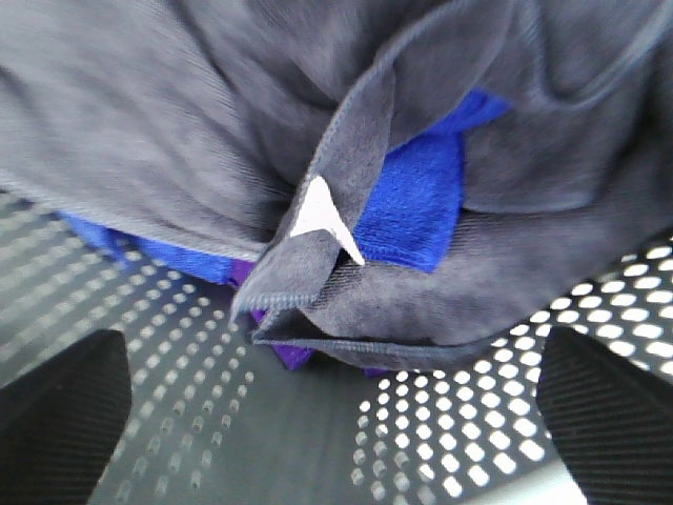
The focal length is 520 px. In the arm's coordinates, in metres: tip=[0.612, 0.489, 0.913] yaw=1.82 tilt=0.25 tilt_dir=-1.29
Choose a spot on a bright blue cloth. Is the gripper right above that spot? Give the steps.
Bright blue cloth: at (415, 201)
Spot straight below the gripper: (394, 219)
Offset right in the picture: about 0.008 m
Offset up in the picture: about 0.008 m
Picture right, in the arm's axes = (cos(yaw), sin(yaw)) = (cos(1.82), sin(1.82)) = (-0.247, 0.969)
Picture up, in the arm's axes = (-sin(yaw), cos(yaw)) = (-0.969, -0.247)
Move = offset right * picture right + offset up * picture up = 0.008 * (-0.247, 0.969) + 0.008 * (-0.969, -0.247) = (-0.010, 0.006) m
Target = tip + move = (0.612, 0.489) + (-0.010, 0.006) = (0.602, 0.495) m
Distance to move = sqrt((-0.010)^2 + 0.006^2) = 0.012 m
Lined up (within 0.02 m)? 0.012 < 0.02, so yes
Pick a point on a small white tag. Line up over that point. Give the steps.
Small white tag: at (321, 210)
Spot straight below the gripper: (394, 219)
Offset right in the picture: about -0.022 m
Offset up in the picture: about 0.013 m
Picture right, in the arm's axes = (cos(yaw), sin(yaw)) = (cos(1.82), sin(1.82)) = (-0.247, 0.969)
Picture up, in the arm's axes = (-sin(yaw), cos(yaw)) = (-0.969, -0.247)
Move = offset right * picture right + offset up * picture up = -0.022 * (-0.247, 0.969) + 0.013 * (-0.969, -0.247) = (-0.007, -0.025) m
Target = tip + move = (0.612, 0.489) + (-0.007, -0.025) = (0.605, 0.464) m
Distance to move = sqrt((-0.007)^2 + (-0.025)^2) = 0.026 m
Already lined up (within 0.02 m)? 0.026 >= 0.02, so no
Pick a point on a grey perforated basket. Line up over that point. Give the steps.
Grey perforated basket: at (442, 422)
Spot straight below the gripper: (394, 219)
Offset right in the picture: about 0.029 m
Offset up in the picture: about -0.077 m
Picture right, in the arm's axes = (cos(yaw), sin(yaw)) = (cos(1.82), sin(1.82)) = (-0.247, 0.969)
Picture up, in the arm's axes = (-sin(yaw), cos(yaw)) = (-0.969, -0.247)
Move = offset right * picture right + offset up * picture up = 0.029 * (-0.247, 0.969) + (-0.077) * (-0.969, -0.247) = (0.067, 0.047) m
Target = tip + move = (0.612, 0.489) + (0.067, 0.047) = (0.679, 0.536) m
Distance to move = sqrt(0.067^2 + 0.047^2) = 0.082 m
Already lined up (within 0.02 m)? 0.082 >= 0.02, so no
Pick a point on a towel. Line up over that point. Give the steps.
Towel: at (190, 126)
Spot straight below the gripper: (394, 219)
Offset right in the picture: about -0.088 m
Offset up in the picture: about 0.032 m
Picture right, in the arm's axes = (cos(yaw), sin(yaw)) = (cos(1.82), sin(1.82)) = (-0.247, 0.969)
Picture up, in the arm's axes = (-sin(yaw), cos(yaw)) = (-0.969, -0.247)
Move = offset right * picture right + offset up * picture up = -0.088 * (-0.247, 0.969) + 0.032 * (-0.969, -0.247) = (-0.009, -0.093) m
Target = tip + move = (0.612, 0.489) + (-0.009, -0.093) = (0.603, 0.396) m
Distance to move = sqrt((-0.009)^2 + (-0.093)^2) = 0.093 m
Already lined up (within 0.02 m)? 0.093 >= 0.02, so no
